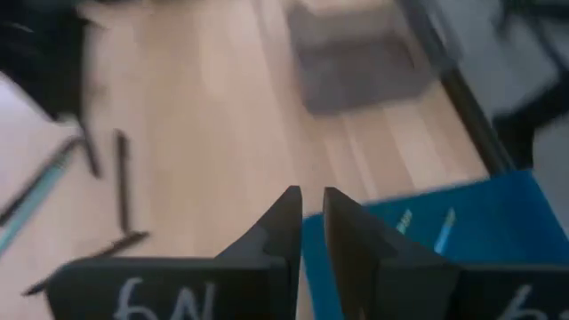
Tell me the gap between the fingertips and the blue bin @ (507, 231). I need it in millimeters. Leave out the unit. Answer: 348
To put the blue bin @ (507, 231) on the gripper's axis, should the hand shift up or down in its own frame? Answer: down
